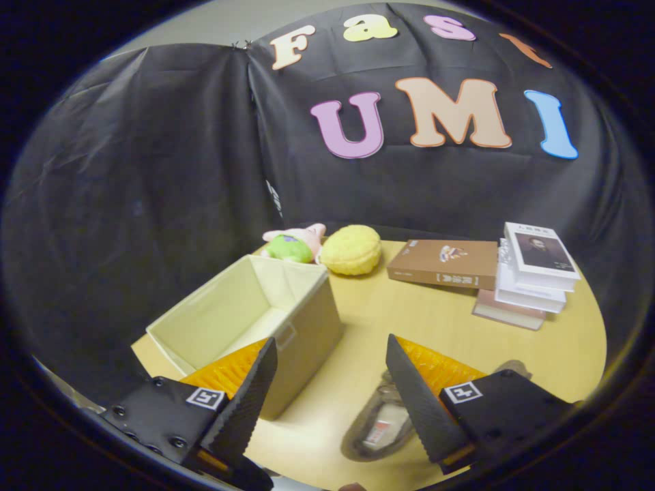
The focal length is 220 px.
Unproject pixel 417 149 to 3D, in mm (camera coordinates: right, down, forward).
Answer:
(314, -396, 680)

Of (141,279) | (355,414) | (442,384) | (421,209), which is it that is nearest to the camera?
(442,384)

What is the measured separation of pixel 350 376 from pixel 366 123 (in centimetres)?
88.8

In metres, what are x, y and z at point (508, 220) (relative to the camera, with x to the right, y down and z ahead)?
(0.645, -0.111, 0.604)

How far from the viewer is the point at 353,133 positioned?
772mm

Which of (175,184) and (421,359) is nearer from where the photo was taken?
(421,359)

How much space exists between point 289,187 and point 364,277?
702mm

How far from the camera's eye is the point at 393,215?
2.859 ft

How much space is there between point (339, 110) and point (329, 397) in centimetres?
100.5

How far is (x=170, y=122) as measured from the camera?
1.763 feet

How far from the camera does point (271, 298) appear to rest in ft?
1.537

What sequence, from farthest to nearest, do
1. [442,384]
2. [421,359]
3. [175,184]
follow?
1. [175,184]
2. [421,359]
3. [442,384]

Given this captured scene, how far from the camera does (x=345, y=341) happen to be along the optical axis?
0.376 m

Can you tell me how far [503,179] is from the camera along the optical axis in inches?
21.64

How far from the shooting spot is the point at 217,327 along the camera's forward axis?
14.87 inches

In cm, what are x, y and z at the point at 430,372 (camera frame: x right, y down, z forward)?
(5.1, 7.3, 8.6)

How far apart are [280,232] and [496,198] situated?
30.22 inches

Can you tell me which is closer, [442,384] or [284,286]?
[442,384]

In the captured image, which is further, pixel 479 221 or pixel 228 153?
pixel 228 153

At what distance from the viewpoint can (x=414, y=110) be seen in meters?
0.599

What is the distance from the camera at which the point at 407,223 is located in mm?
854

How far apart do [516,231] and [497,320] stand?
297 mm

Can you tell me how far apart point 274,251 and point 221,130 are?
2.152ft
